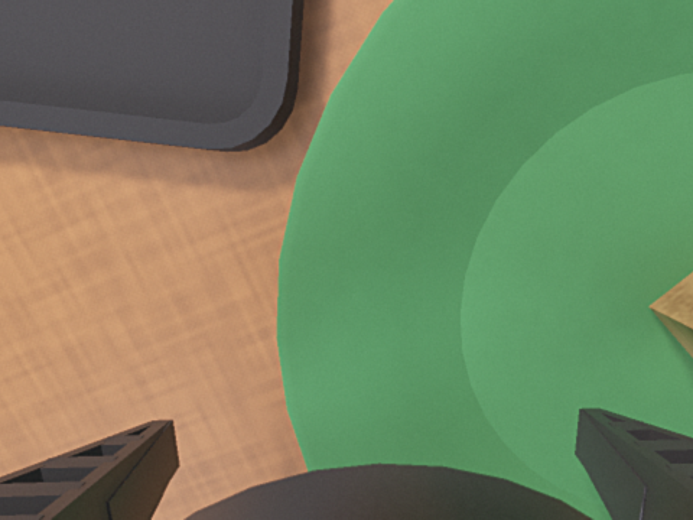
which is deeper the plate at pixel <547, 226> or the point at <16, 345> The point at <16, 345> is the more distant one.
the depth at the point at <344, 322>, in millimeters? The camera is 112 mm from the point at <344, 322>.
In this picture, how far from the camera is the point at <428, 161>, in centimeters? That's 10.6 cm.
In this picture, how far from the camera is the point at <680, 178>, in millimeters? I'd estimate 106 mm.
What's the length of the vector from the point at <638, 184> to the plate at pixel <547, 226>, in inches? approx 1.0 in
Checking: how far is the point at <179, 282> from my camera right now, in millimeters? The depth is 134 mm.
